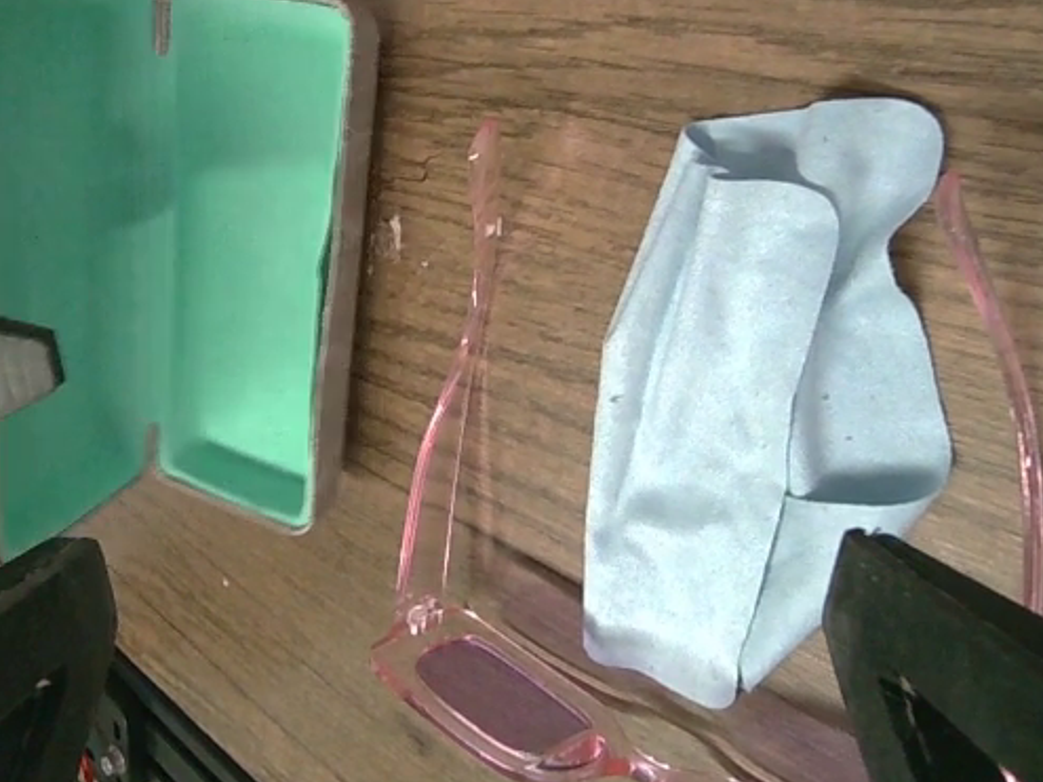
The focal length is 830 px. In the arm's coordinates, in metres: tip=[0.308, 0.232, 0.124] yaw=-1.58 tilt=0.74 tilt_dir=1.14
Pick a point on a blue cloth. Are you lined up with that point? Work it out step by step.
Blue cloth: pixel (765, 456)
Where the gripper would land if lowered vertically: (782, 390)
Gap right in the image ≈ -0.004 m
Gap up in the image ≈ -0.016 m
Image right, in the arm's axes = (cos(yaw), sin(yaw)) = (cos(-1.58), sin(-1.58)) = (-0.009, -1.000)
Image up, in the arm's axes = (-sin(yaw), cos(yaw)) = (1.000, -0.009)
Move = gap right × image right + gap up × image up = -0.004 × (-0.009, -1.000) + (-0.016) × (1.000, -0.009) = (-0.016, 0.004) m
New position = tip + move = (0.308, 0.232) + (-0.016, 0.004) = (0.292, 0.236) m
Length of the move = √((-0.016)² + 0.004²) = 0.016 m
Lined up (within 0.02 m)? 0.016 < 0.02, so yes
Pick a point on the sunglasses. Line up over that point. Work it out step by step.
Sunglasses: pixel (500, 705)
Where the gripper would land if lowered vertically: (782, 390)
Gap right in the image ≈ -0.061 m
Gap up in the image ≈ -0.093 m
Image right, in the arm's axes = (cos(yaw), sin(yaw)) = (cos(-1.58), sin(-1.58)) = (-0.009, -1.000)
Image up, in the arm's axes = (-sin(yaw), cos(yaw)) = (1.000, -0.009)
Move = gap right × image right + gap up × image up = -0.061 × (-0.009, -1.000) + (-0.093) × (1.000, -0.009) = (-0.092, 0.062) m
New position = tip + move = (0.308, 0.232) + (-0.092, 0.062) = (0.216, 0.294) m
Length of the move = √((-0.092)² + 0.062²) = 0.111 m
Already lined up (within 0.02 m)? 0.111 ≥ 0.02, so no
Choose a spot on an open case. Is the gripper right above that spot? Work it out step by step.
Open case: pixel (350, 266)
Where the gripper would land if lowered vertically: (782, 390)
Gap right in the image ≈ -0.129 m
Gap up in the image ≈ 0.016 m
Image right, in the arm's axes = (cos(yaw), sin(yaw)) = (cos(-1.58), sin(-1.58)) = (-0.009, -1.000)
Image up, in the arm's axes = (-sin(yaw), cos(yaw)) = (1.000, -0.009)
Move = gap right × image right + gap up × image up = -0.129 × (-0.009, -1.000) + 0.016 × (1.000, -0.009) = (0.017, 0.129) m
New position = tip + move = (0.308, 0.232) + (0.017, 0.129) = (0.325, 0.361) m
Length of the move = √(0.017² + 0.129²) = 0.130 m
Lined up (within 0.02 m)? 0.130 ≥ 0.02, so no
